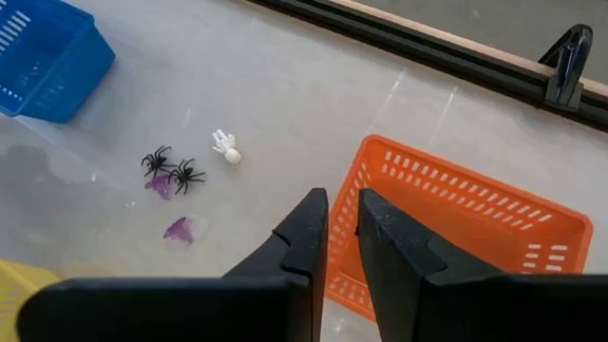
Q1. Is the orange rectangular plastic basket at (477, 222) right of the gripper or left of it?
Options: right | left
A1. right

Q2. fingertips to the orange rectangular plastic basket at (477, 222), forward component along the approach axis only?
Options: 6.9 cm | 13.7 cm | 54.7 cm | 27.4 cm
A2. 13.7 cm

